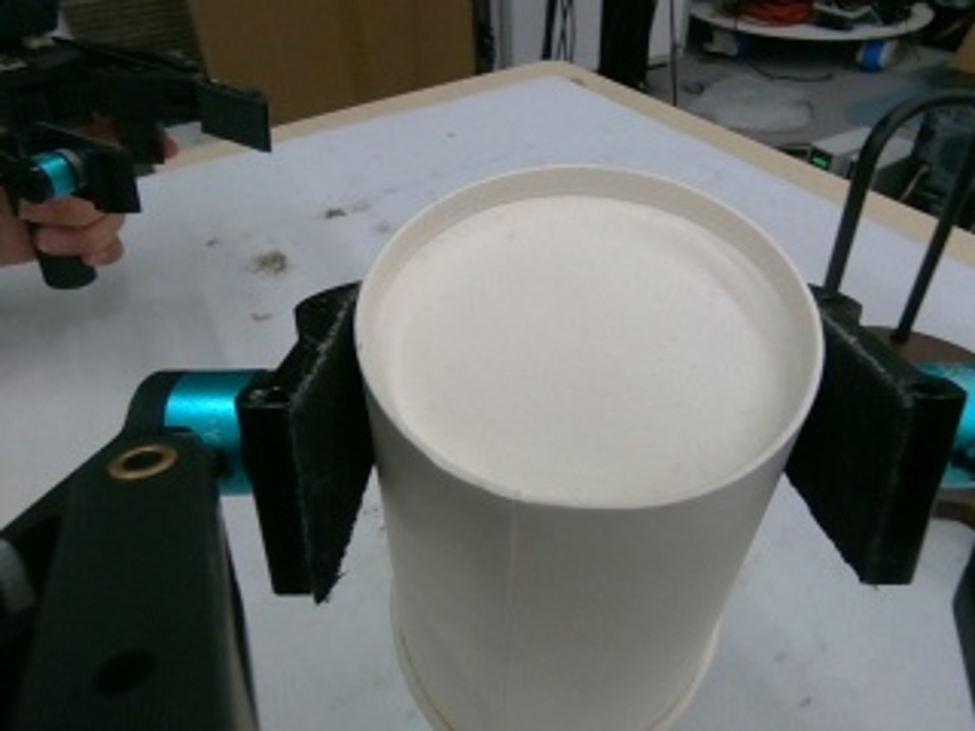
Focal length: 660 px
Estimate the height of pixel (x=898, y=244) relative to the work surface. ~0 millimetres
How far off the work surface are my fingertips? ~136 millimetres
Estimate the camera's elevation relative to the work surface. ~217 millimetres
